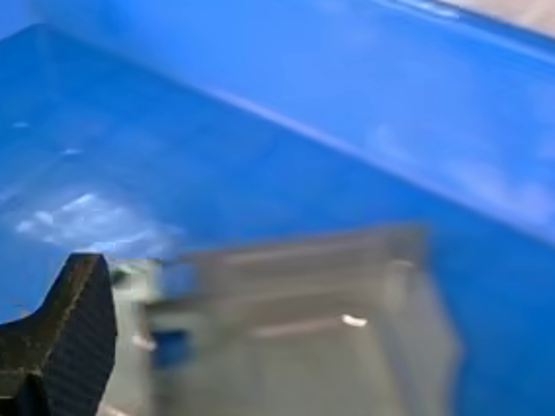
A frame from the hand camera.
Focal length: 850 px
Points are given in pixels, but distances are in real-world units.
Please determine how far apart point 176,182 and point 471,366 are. about 13.2 centimeters
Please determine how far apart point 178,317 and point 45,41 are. about 18.8 centimeters
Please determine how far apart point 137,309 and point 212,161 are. about 9.1 centimeters
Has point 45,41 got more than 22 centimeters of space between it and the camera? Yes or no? yes
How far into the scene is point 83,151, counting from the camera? about 33.9 centimeters
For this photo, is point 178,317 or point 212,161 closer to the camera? point 178,317
